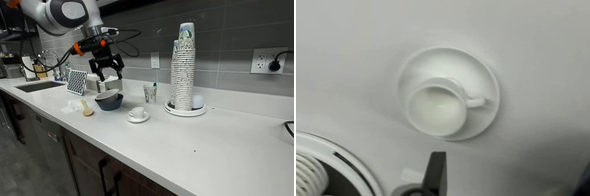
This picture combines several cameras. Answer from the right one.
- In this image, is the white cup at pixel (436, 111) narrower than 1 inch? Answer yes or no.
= No.
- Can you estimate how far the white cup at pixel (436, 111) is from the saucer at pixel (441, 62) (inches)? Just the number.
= 2.2
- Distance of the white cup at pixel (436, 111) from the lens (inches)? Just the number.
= 14.7
